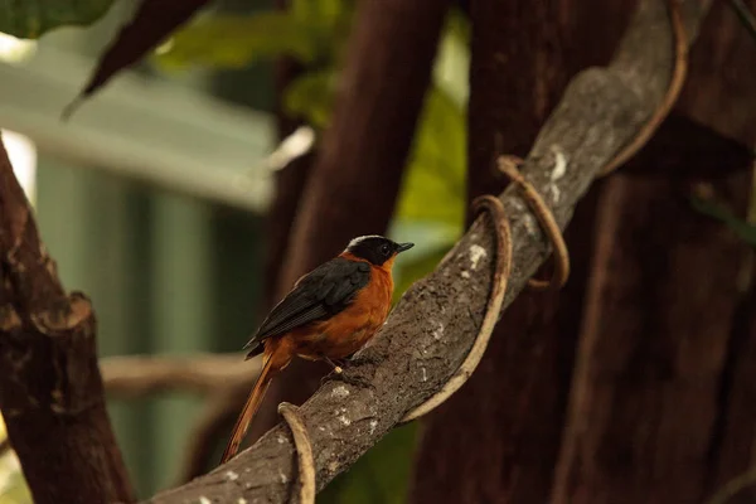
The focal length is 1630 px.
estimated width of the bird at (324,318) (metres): 0.057
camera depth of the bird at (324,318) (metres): 1.023
